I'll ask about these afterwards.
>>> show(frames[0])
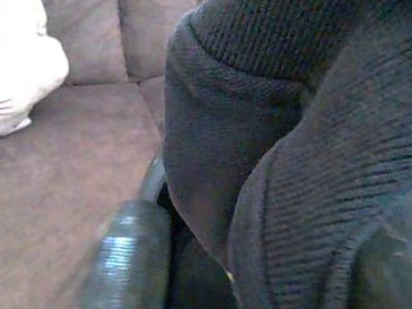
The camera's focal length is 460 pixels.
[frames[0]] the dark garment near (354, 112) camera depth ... 7 centimetres
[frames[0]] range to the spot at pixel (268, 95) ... 9 centimetres
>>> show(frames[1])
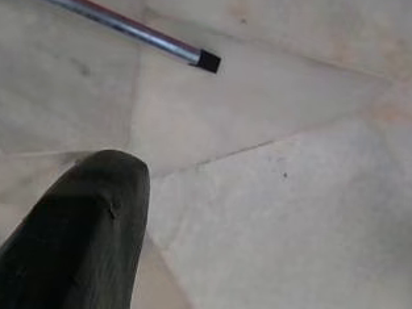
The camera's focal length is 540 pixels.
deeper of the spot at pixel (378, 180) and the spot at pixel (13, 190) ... the spot at pixel (13, 190)
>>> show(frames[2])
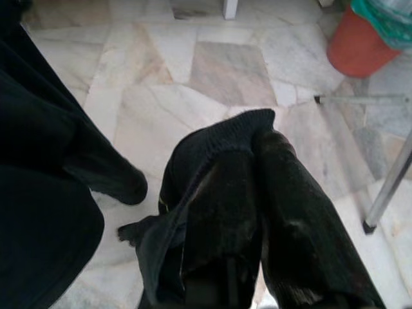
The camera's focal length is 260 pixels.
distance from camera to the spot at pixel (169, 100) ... 82 centimetres
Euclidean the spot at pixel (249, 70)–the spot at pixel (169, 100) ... 29 centimetres
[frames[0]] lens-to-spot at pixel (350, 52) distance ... 7 centimetres
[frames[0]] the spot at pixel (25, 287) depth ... 53 centimetres
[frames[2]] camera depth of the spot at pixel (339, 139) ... 81 centimetres
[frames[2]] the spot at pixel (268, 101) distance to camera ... 84 centimetres
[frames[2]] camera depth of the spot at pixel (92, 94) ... 81 centimetres
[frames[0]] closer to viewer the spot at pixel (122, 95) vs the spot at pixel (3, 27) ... the spot at pixel (3, 27)
